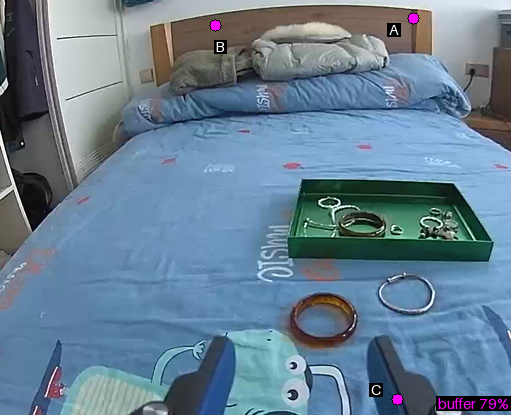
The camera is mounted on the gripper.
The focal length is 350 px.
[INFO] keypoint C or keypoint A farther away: keypoint A
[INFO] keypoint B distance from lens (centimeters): 177
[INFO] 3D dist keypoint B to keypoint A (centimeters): 109
